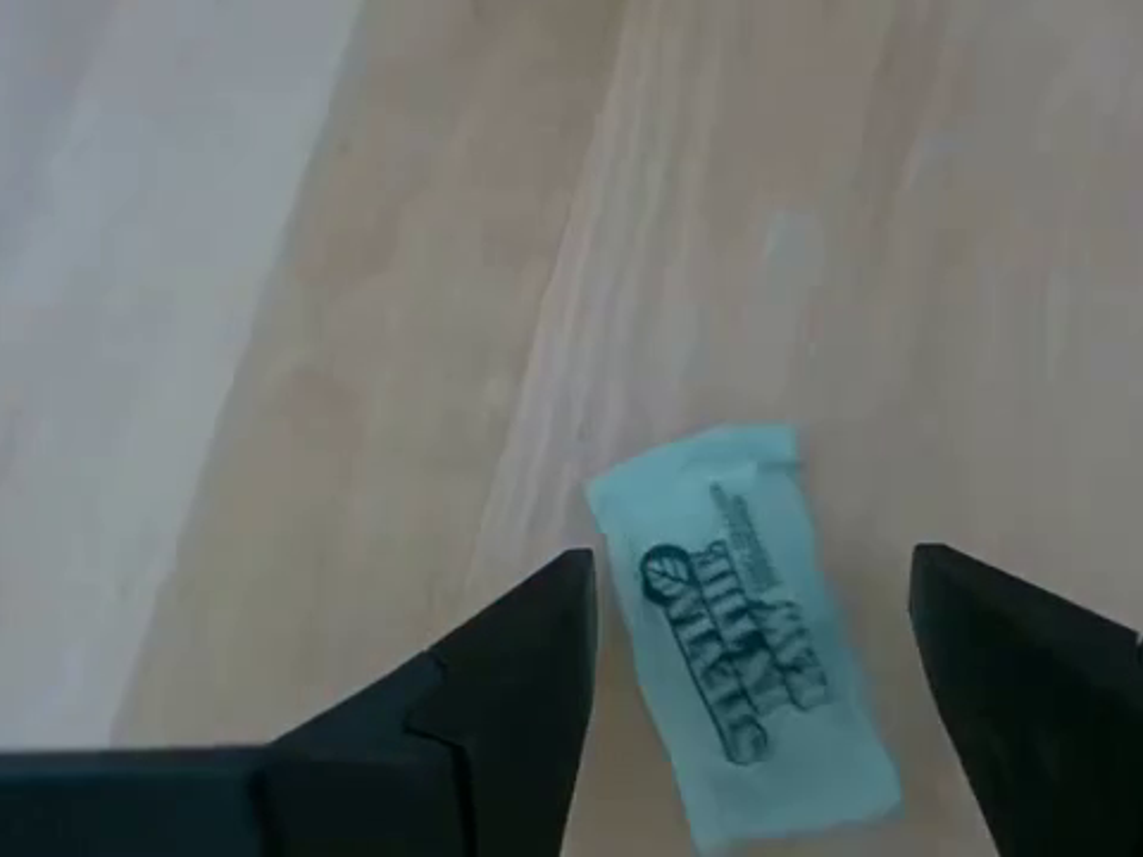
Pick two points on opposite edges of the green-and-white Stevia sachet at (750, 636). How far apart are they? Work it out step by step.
Real size ≈ 3.0 cm
Endpoints: (637, 671), (838, 610)
Apparent size = √((838 − 637)² + (671 − 610)²) = 210 px
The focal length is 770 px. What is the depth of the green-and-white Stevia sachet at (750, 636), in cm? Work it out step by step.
Depth = focal length × real size / apparent size = 770 × 3.0 / 210 = 11.0 cm
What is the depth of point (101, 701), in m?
0.115
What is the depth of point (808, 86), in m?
0.127
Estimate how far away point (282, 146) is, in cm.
12.9
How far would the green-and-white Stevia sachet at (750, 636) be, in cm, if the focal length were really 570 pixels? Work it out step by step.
Depth = focal length × real size / apparent size = 570 × 3.0 / 210 = 8.1 cm
